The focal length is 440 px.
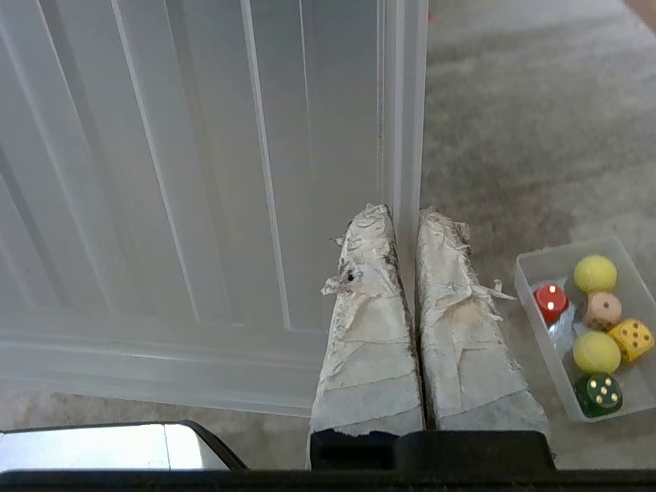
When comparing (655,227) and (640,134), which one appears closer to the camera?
(655,227)

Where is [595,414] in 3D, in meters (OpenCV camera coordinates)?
(0.380, 0.240, 0.594)

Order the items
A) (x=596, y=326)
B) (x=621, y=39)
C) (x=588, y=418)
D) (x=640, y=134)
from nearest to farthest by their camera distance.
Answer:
1. (x=588, y=418)
2. (x=596, y=326)
3. (x=640, y=134)
4. (x=621, y=39)

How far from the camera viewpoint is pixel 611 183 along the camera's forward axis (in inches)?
32.47

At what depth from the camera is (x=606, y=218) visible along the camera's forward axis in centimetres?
78.7

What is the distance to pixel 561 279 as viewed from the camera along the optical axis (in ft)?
2.41

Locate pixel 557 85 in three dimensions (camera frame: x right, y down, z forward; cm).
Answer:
(53.4, -37.4, 98.4)

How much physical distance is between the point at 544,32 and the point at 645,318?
804 millimetres

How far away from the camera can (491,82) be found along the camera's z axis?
1018 mm

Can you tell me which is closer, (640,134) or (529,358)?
(529,358)

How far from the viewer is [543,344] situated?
0.66 metres

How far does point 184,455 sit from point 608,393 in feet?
1.83

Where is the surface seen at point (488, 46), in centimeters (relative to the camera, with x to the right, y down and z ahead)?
(40.6, -50.5, 108.8)

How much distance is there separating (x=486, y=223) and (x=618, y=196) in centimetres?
26.5

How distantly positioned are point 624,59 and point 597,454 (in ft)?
2.97

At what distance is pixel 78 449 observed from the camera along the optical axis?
47.6 centimetres

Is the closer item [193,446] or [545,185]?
[193,446]

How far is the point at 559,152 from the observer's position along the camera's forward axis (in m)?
0.88

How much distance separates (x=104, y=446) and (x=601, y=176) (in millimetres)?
923

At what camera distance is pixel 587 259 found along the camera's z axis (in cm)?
69.0

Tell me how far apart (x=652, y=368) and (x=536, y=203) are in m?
0.35

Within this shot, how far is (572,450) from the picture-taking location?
60.6 centimetres

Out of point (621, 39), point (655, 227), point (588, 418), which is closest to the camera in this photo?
point (588, 418)
